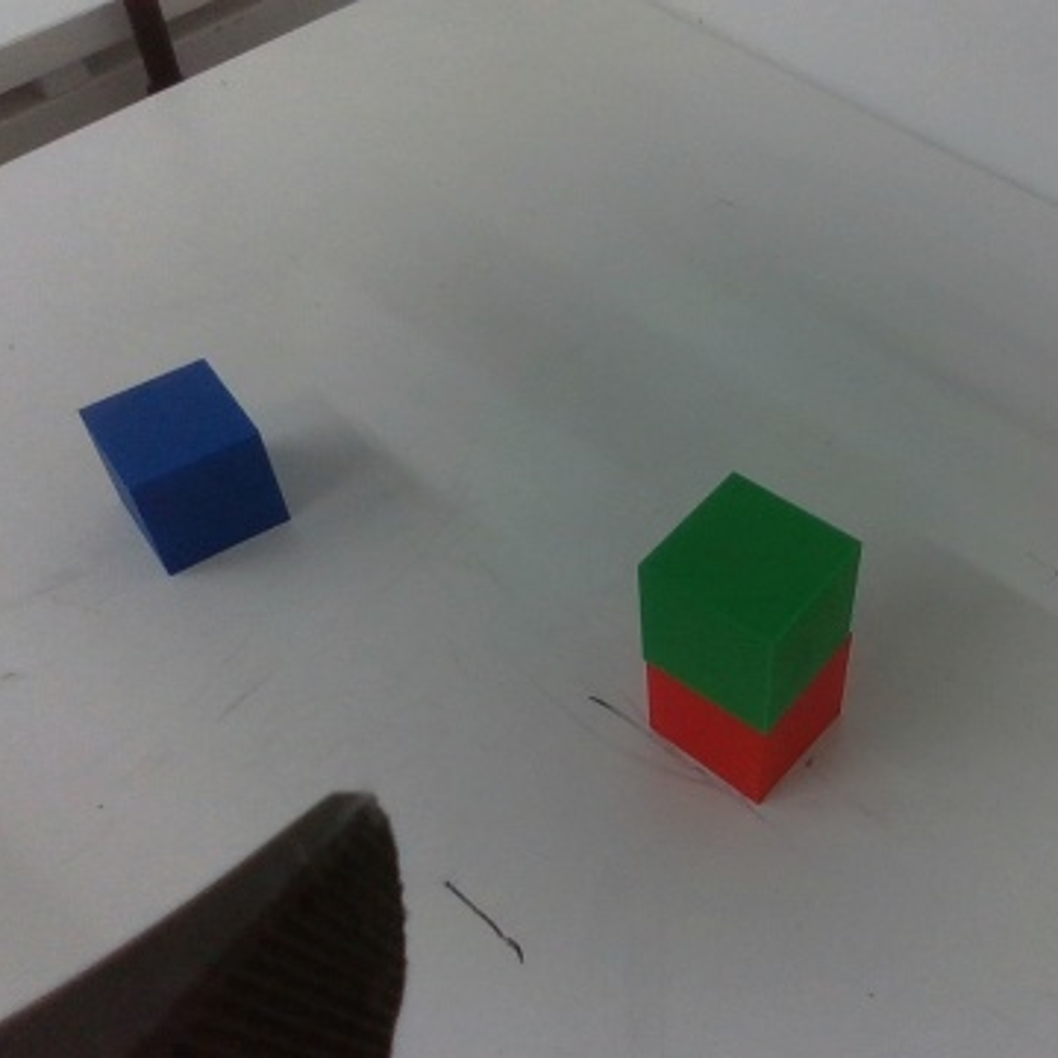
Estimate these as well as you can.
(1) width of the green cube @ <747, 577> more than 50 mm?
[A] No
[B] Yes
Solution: [B]
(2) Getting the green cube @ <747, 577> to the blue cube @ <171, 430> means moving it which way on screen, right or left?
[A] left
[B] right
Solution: [A]
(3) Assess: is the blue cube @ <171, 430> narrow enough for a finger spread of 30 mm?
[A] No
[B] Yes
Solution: [A]
